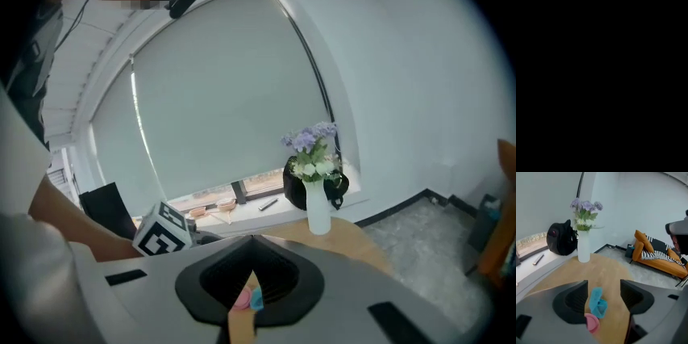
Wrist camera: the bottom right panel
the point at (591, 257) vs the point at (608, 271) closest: The point at (608, 271)
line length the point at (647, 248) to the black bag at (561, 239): 128.2 cm
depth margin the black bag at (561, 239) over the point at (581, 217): 19.7 cm
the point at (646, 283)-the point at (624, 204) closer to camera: The point at (646, 283)
